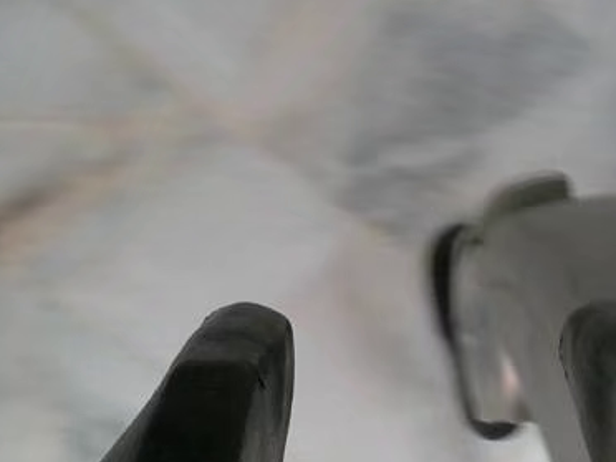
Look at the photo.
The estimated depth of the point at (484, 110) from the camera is 60cm.
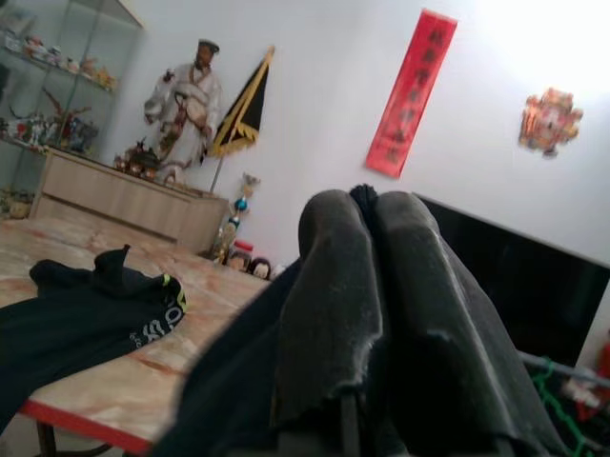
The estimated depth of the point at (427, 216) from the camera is 8cm.
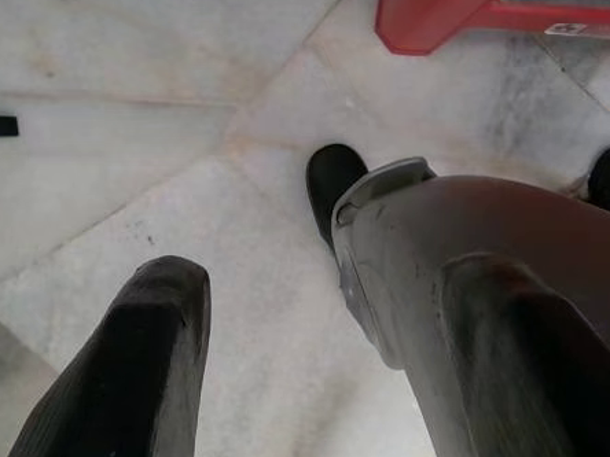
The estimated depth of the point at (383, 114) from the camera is 62cm.
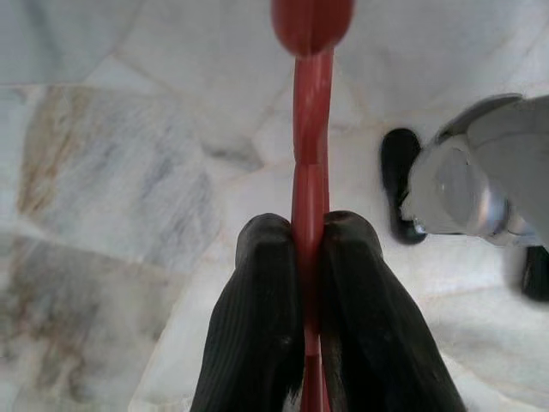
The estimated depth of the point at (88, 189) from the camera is 70cm.
